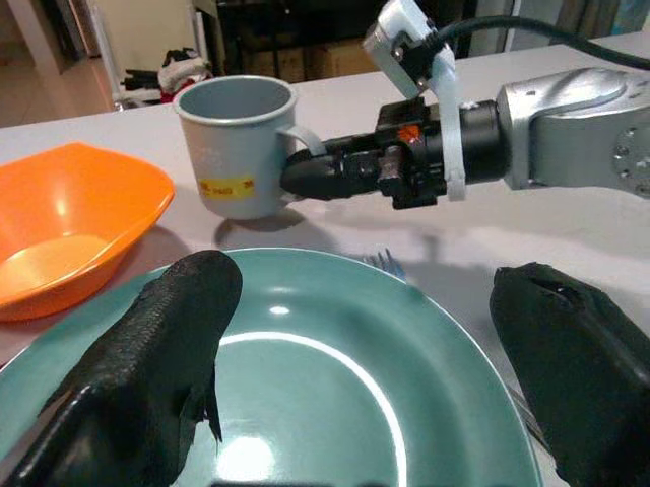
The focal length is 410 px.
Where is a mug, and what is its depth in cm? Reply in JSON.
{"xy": [234, 141], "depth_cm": 25.9}
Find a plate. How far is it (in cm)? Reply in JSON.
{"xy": [335, 386], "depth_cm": 20.0}
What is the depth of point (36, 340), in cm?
19.1
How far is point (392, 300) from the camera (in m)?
0.213
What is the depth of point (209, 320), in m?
0.080
